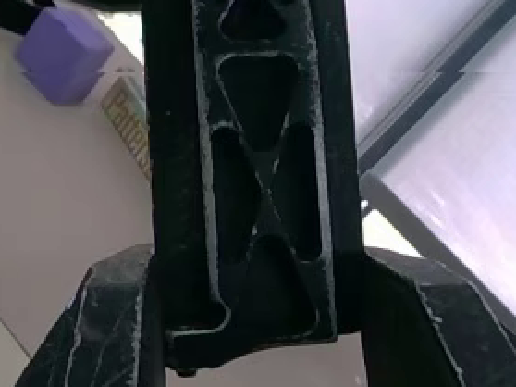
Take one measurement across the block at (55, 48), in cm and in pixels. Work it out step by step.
True span ≈ 6.6 cm
Edges: (28, 30), (99, 77)
Span in the image = √((99 − 28)² + (77 − 30)²) = 85 px
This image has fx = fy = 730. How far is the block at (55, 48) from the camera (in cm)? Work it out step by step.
Depth = focal length × true span ÷ span in the image = 730 × 6.6 ÷ 85 = 56.7 cm
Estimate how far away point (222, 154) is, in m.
0.092
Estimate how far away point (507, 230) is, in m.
0.779
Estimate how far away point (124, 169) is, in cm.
55.0
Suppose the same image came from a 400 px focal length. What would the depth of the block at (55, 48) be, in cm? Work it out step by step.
Depth = focal length × true span ÷ span in the image = 400 × 6.6 ÷ 85 = 31.1 cm
